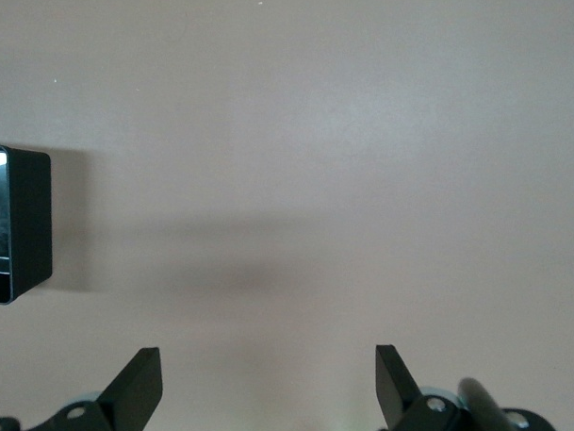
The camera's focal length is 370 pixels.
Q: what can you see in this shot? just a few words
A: black gripper fingers, dark boxy object, pale surface
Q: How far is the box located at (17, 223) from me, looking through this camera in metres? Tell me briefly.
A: Estimated at 0.552 metres.
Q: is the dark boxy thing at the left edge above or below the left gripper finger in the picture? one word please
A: above
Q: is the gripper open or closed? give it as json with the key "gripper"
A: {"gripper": "open"}
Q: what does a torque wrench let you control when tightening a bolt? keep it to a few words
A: how tight it gets
